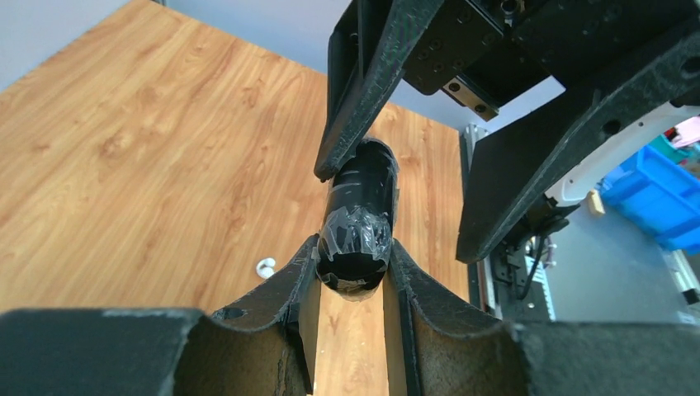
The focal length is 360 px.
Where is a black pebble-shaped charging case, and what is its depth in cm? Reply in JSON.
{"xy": [357, 222], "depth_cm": 11.1}
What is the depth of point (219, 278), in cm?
42.8
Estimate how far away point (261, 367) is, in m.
0.053
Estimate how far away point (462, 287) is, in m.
0.557
